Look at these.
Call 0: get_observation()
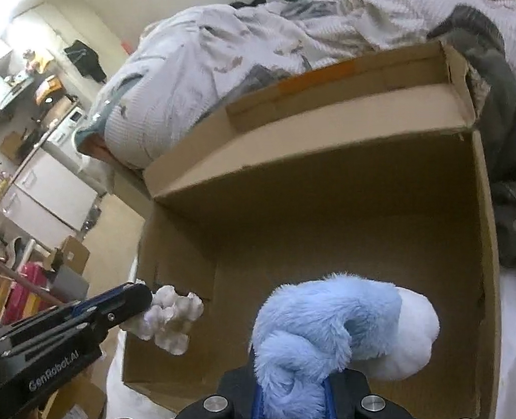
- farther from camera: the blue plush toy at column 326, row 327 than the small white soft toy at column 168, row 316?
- No
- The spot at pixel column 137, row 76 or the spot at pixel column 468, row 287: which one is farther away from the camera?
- The spot at pixel column 137, row 76
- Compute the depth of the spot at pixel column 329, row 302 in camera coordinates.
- 9.7 centimetres
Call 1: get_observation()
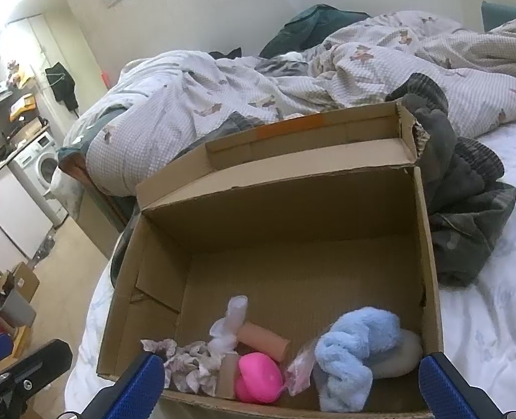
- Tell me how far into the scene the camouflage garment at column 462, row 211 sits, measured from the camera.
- 26.3 centimetres
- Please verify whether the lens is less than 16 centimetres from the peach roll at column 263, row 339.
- No
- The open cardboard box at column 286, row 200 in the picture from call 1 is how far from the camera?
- 28.2 centimetres
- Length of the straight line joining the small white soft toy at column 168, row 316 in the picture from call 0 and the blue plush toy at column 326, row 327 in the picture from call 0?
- 15.6 centimetres
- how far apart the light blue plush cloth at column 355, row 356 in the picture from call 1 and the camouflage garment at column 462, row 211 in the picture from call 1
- 19.0 centimetres
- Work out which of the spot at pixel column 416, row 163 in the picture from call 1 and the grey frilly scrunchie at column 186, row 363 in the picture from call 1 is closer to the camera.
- The spot at pixel column 416, row 163 in the picture from call 1
